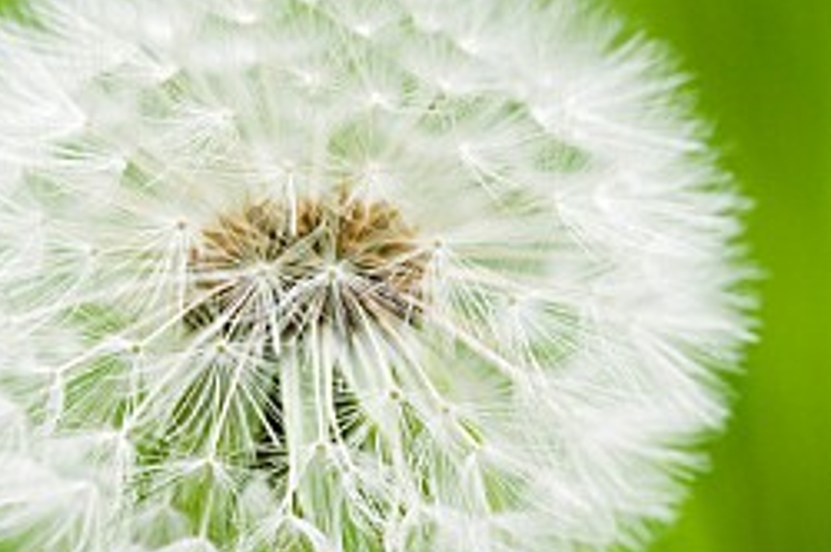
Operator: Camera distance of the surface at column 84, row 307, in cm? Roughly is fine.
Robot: Around 24 cm
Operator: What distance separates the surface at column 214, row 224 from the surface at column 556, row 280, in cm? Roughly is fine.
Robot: Around 2 cm
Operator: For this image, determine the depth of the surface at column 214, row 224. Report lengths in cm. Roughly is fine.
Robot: Around 24 cm
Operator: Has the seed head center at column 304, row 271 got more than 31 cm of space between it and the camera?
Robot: No
